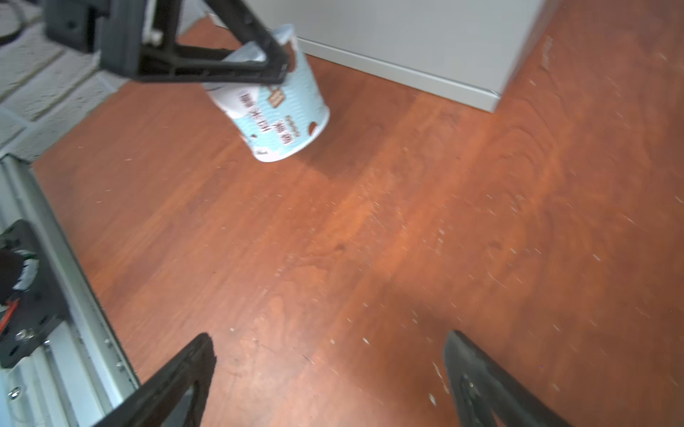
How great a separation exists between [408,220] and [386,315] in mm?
84

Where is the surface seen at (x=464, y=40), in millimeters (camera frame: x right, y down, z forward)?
(130, -149, 226)

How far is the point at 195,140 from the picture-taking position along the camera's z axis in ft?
1.16

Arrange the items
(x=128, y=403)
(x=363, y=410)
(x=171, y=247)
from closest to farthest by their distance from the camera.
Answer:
(x=128, y=403) → (x=363, y=410) → (x=171, y=247)

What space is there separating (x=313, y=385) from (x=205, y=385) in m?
0.13

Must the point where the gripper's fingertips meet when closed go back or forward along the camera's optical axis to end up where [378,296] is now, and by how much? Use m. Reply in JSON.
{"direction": "forward", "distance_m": 0.115}

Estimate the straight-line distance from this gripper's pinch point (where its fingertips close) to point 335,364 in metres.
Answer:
0.12

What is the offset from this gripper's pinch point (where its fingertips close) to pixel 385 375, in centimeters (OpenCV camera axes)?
(4.6, 7.0, 9.0)

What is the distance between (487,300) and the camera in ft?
0.62

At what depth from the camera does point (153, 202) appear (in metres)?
0.32

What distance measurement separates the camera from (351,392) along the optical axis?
7.27 inches

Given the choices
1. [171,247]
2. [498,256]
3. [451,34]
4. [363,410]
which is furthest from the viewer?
[171,247]

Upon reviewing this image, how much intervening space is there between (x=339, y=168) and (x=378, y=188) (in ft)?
0.17

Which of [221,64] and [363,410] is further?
[363,410]

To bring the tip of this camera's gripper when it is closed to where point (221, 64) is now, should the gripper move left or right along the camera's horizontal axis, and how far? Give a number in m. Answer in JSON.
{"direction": "left", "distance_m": 0.056}

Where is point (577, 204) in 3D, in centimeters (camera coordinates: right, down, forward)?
(21.4, -0.3, 20.5)

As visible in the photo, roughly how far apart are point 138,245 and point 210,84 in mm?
240

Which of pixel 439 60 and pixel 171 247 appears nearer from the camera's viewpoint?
pixel 439 60

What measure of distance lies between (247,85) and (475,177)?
0.22 meters

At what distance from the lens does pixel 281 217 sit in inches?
10.42

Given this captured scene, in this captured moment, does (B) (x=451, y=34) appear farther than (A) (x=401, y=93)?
No

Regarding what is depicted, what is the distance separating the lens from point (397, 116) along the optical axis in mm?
288

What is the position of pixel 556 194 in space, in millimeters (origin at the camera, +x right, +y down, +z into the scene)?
(204, -12, 212)

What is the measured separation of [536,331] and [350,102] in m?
0.28

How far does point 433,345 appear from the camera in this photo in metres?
0.19

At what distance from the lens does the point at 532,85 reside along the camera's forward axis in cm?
26.5

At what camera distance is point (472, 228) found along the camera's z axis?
8.49 inches
